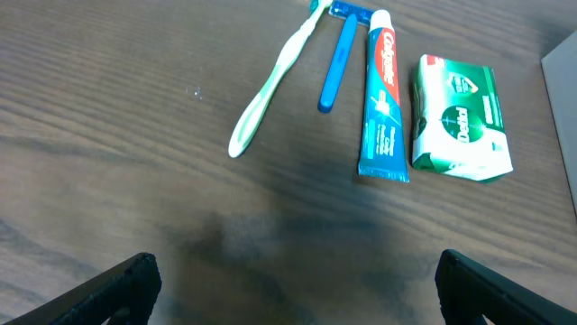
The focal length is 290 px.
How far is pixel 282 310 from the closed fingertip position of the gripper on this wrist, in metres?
0.075

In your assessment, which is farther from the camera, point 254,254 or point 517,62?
point 517,62

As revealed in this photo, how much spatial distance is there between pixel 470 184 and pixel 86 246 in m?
0.241

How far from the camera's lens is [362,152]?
192mm

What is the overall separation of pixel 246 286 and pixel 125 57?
0.184 meters

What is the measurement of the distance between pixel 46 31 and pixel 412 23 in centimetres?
30.1

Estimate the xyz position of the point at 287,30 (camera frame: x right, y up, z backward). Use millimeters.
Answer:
(-3, 111, -245)

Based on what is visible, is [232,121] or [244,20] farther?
[244,20]

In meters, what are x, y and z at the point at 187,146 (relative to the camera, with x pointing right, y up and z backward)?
(-0.067, 0.011, -0.190)

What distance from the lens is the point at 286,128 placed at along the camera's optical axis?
203 mm

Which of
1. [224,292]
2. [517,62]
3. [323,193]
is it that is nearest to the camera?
[224,292]

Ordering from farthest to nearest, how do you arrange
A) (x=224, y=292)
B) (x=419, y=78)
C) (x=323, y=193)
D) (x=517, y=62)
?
1. (x=517, y=62)
2. (x=419, y=78)
3. (x=323, y=193)
4. (x=224, y=292)

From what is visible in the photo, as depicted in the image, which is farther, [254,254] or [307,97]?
[307,97]

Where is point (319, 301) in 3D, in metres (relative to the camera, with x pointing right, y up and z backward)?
(0.016, -0.076, -0.159)

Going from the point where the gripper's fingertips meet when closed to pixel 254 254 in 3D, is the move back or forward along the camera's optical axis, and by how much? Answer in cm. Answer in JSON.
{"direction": "forward", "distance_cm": 7.1}

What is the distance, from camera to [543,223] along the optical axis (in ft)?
0.637

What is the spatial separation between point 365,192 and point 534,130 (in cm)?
15.5

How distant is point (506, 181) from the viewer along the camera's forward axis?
20.5cm

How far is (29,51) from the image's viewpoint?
0.683ft

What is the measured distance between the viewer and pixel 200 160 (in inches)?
7.35

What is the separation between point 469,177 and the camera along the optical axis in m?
0.193

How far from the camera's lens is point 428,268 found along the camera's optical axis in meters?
0.173

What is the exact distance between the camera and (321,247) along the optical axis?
17.2cm

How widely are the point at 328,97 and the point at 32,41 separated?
0.220 meters

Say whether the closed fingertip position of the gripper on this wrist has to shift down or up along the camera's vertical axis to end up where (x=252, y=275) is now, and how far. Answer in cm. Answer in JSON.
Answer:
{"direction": "down", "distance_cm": 2.8}

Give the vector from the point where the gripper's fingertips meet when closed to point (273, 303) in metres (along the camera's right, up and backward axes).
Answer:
(-0.008, -0.042, -0.061)

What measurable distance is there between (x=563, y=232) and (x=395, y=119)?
0.135m
